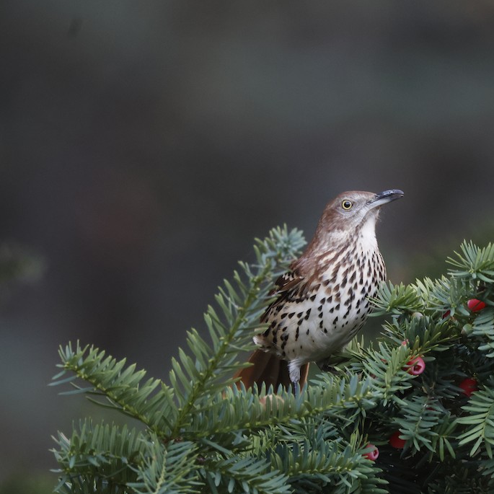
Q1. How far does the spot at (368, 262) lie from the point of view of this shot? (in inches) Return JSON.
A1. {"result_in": 33.3}

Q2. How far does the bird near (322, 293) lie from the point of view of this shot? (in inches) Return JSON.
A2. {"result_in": 32.6}

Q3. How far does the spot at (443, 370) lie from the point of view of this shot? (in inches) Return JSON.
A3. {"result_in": 23.9}

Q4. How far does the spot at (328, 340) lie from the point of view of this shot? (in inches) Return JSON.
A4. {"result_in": 32.2}

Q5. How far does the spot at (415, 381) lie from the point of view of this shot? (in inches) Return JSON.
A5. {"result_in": 23.9}

